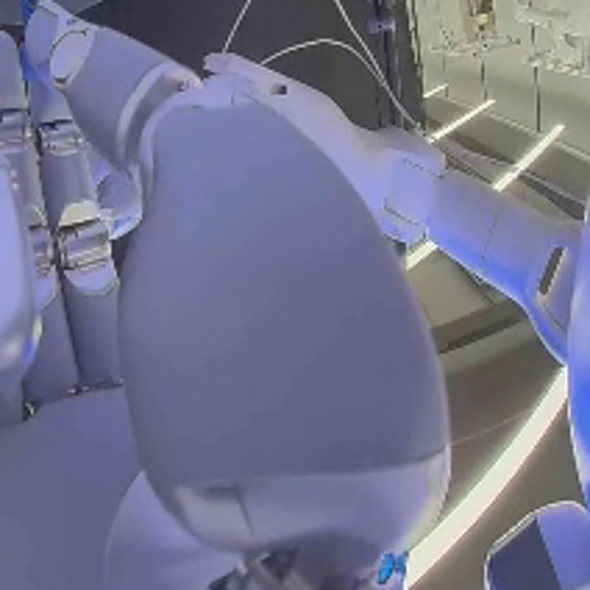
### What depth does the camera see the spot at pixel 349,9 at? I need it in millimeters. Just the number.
637

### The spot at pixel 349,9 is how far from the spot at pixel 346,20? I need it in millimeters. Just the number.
22

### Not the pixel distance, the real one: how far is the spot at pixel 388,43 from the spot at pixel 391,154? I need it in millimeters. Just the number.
329

